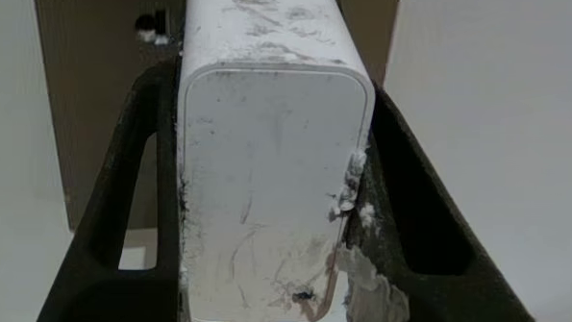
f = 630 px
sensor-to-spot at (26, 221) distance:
7.4 in
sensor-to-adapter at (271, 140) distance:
4.2 in
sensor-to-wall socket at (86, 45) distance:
5.9 in
